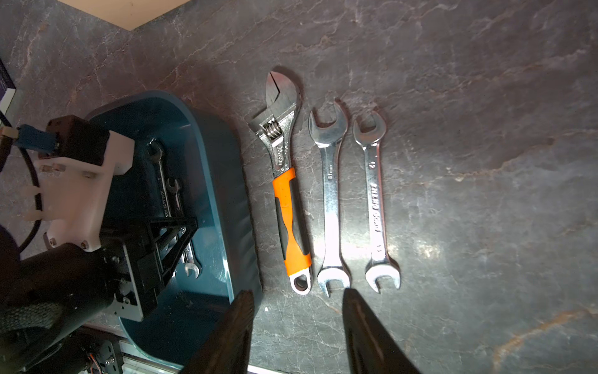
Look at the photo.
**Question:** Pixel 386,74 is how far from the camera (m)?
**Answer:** 0.170 metres.

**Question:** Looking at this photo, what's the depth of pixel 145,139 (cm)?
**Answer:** 25.7 centimetres.

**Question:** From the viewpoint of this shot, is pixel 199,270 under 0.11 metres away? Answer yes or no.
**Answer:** No.

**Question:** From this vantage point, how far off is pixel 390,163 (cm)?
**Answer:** 17.9 centimetres.

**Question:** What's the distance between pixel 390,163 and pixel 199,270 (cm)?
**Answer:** 25.1 centimetres.

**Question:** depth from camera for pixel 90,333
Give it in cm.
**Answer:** 38.2 centimetres.

